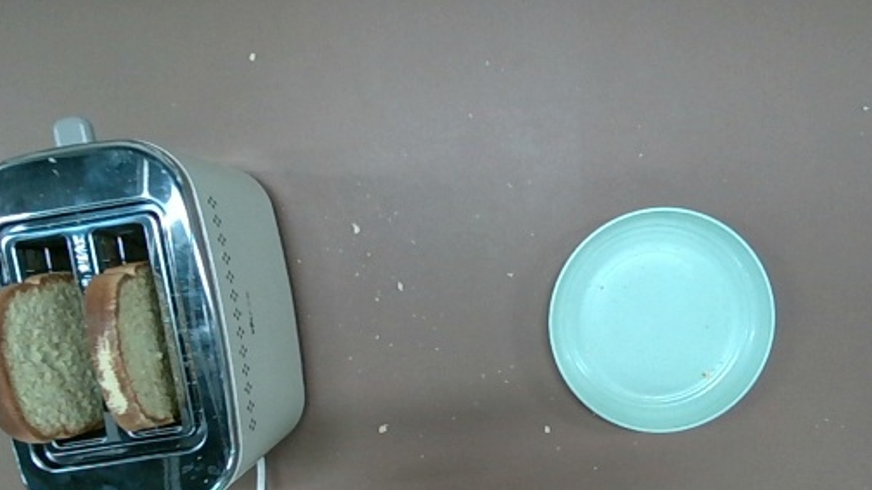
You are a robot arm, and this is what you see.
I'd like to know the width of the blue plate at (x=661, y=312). Close to 7.8in.
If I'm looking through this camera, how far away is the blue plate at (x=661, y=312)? Somewhere near 23.5in.
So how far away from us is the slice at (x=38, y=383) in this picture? The slice at (x=38, y=383) sits about 16.1in away.
